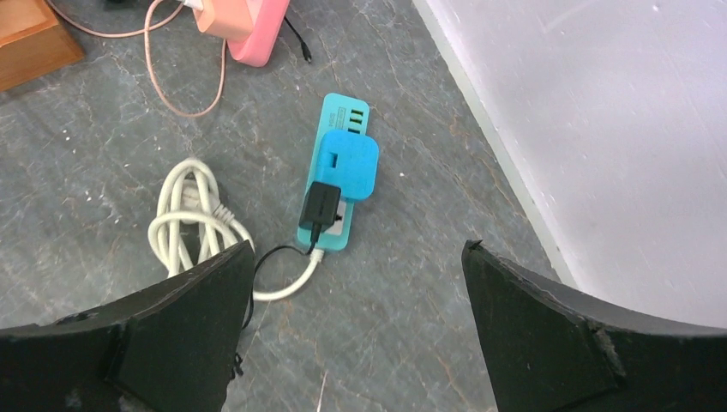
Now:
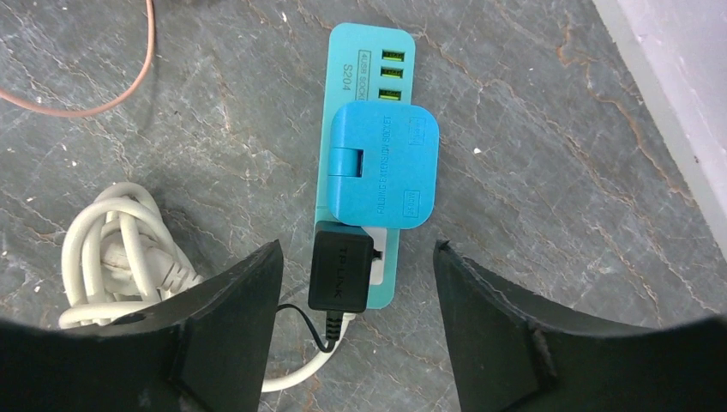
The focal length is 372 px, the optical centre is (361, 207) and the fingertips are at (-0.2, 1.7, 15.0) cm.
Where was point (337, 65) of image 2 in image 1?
[326, 113]
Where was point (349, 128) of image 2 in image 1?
[331, 142]
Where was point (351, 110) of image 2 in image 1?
[333, 133]
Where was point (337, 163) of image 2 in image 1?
[322, 159]
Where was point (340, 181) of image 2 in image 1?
[323, 168]
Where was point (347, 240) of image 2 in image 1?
[327, 187]
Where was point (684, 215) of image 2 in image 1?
[523, 229]
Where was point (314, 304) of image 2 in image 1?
[304, 222]
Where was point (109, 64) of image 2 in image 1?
[192, 97]
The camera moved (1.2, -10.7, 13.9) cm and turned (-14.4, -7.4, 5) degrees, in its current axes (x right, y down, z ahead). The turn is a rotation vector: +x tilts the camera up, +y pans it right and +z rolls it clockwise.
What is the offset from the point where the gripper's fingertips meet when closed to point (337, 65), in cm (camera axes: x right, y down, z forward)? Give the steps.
Match in image 1: (326, 113)
Lens distortion: small
Without the rotation = (326, 113) rotated by (14.4, 7.4, -5) degrees = (360, 7)
Parallax in y = 7 - 65 = -58 px
Pixels from centre = 7 - 207 = -200 px
Depth = (focal length × move down - pixels from centre × move ahead) / parallax = (372 × (-10.7) - (-200) × 13.9) / (-58) = (-3980.4 - (-2780)) / (-58) = -1200.4 / (-58) = 20.7 cm
Right of the camera = (x - centre x) × depth / focal length = (337 - 361) × 20.7 / 372 = -1.3 cm
Down from the camera = (y - centre y) × depth / focal length = (65 - 207) × 20.7 / 372 = -7.9 cm
Offset = (right, down, depth) - fingertips = (-1.3, -7.9, 20.7) - (-0.2, 1.7, 15.0) = (-1.1, -9.6, 5.7) cm
Between the fingers? no
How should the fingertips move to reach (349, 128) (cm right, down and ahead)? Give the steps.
Match in image 1: (331, 142)
Lens distortion: small
Without the rotation = (331, 142) rotated by (14.4, 7.4, -5) degrees = (369, 40)
Parallax in y = 40 - 128 = -88 px
Pixels from centre = 40 - 207 = -167 px
Depth = (focal length × move down - pixels from centre × move ahead) / parallax = (372 × (-10.7) - (-167) × 13.9) / (-88) = (-3980.4 - (-2321.3)) / (-88) = -1659.1 / (-88) = 18.9 cm
Right of the camera = (x - centre x) × depth / focal length = (349 - 361) × 18.9 / 372 = -0.6 cm
Down from the camera = (y - centre y) × depth / focal length = (128 - 207) × 18.9 / 372 = -4.0 cm
Offset = (right, down, depth) - fingertips = (-0.6, -4.0, 18.9) - (-0.2, 1.7, 15.0) = (-0.4, -5.7, 3.9) cm
Between the fingers? no
